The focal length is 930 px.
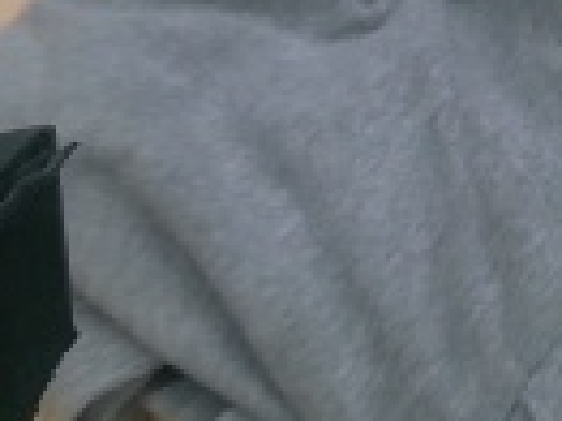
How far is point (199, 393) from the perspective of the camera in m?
0.203

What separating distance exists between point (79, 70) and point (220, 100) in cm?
3.5

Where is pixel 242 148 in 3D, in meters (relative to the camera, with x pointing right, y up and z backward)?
(-0.008, 0.014, -0.210)

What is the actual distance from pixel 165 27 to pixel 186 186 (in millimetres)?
46

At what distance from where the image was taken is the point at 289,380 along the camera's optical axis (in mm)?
187

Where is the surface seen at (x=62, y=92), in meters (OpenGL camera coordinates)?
(-0.051, 0.028, -0.218)

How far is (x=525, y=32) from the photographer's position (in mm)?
222

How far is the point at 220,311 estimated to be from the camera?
197 mm

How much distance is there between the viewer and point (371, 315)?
0.191 metres

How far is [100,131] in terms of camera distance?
21.1 cm

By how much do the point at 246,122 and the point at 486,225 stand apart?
0.193 ft

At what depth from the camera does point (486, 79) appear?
8.55 inches

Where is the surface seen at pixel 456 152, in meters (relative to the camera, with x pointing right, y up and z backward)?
(0.040, 0.013, -0.210)

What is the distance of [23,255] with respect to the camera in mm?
87

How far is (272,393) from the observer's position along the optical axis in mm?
192

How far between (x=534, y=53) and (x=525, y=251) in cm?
5.2
